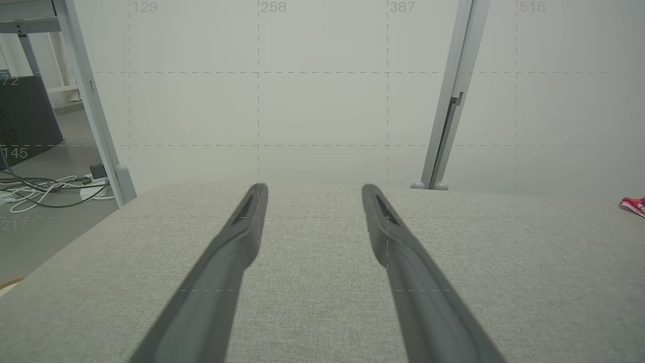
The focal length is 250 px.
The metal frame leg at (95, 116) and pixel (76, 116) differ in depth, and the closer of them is the metal frame leg at (95, 116).
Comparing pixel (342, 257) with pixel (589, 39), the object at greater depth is pixel (589, 39).
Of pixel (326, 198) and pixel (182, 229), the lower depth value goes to pixel (182, 229).
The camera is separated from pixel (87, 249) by 0.299 m.
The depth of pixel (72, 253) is 0.292 m.
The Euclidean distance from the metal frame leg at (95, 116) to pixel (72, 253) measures 0.693 m.
